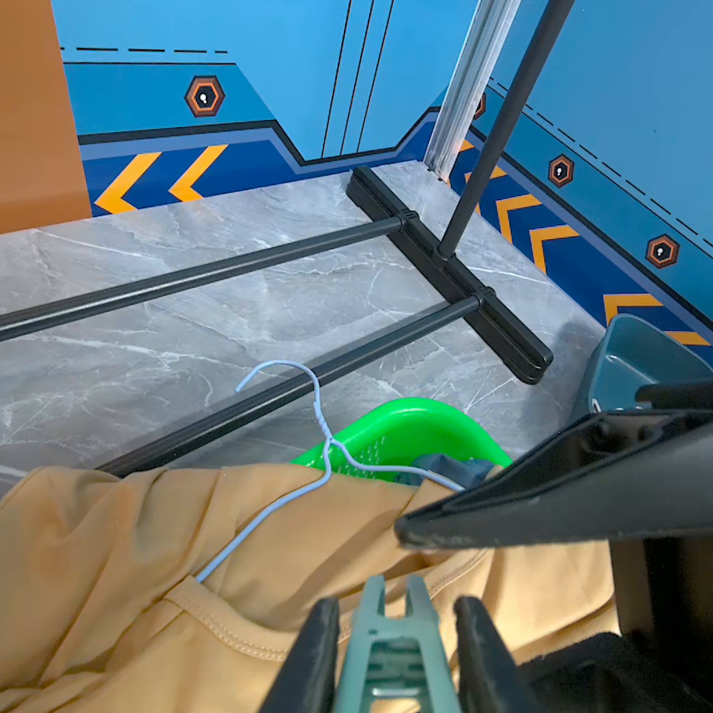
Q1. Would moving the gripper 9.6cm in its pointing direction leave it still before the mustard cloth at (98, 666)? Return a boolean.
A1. False

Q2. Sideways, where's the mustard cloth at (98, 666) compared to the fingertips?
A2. Left 0.132m

